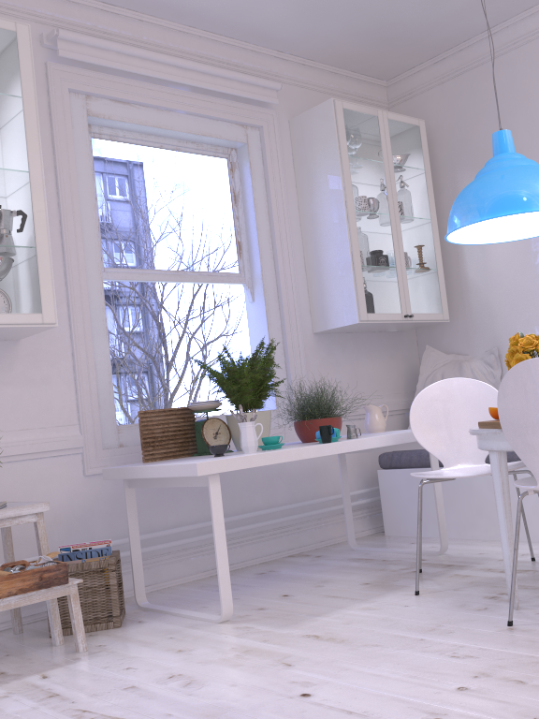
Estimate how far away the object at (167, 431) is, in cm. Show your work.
Edge pixels: (140, 434), (195, 434)
True span: about 25.8 cm
Span in the image = 195 - 140 = 55 px
Focal length: about 830 px
Distance = focal length * true span / span in the image = 830 * 25.8 / 55 = 389.3 cm
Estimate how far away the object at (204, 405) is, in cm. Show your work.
Edge pixels: (187, 407), (221, 404)
True span: about 16.0 cm
Span in the image = sqrt((221 - 187)^2 + (407 - 404)^2) = 34 px
Distance = focal length * true span / span in the image = 830 * 16.0 / 34 = 390.6 cm
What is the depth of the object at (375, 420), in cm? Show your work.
Edge pixels: (372, 404), (372, 433)
True span: about 15.1 cm
Span in the image = 433 - 404 = 29 px
Distance = focal length * true span / span in the image = 830 * 15.1 / 29 = 432.2 cm
